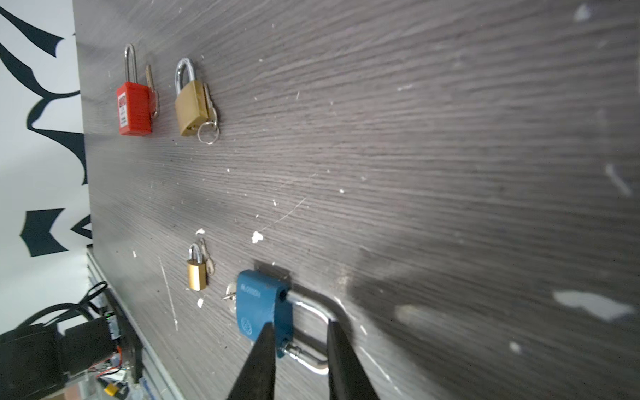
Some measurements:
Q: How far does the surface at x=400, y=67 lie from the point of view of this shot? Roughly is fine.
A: ~9 cm
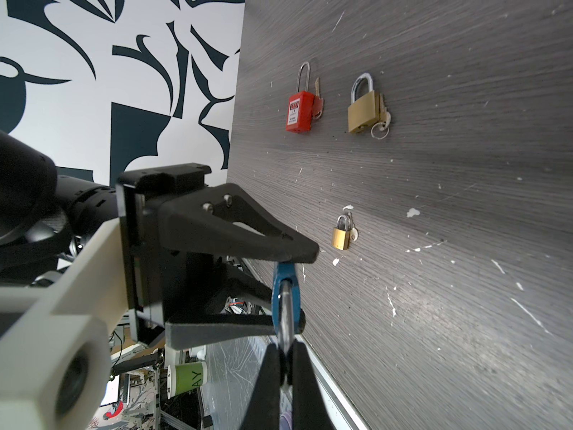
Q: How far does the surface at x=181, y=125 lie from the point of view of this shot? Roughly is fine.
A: ~69 cm
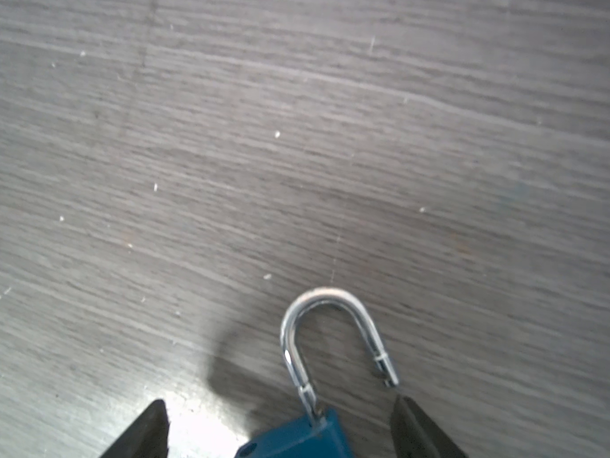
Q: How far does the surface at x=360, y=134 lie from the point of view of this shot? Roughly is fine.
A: ~10 cm
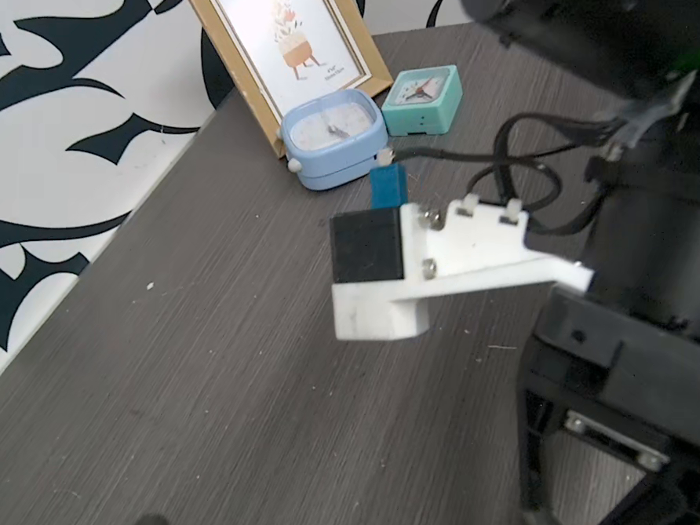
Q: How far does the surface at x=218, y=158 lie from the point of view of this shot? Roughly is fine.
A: ~60 cm
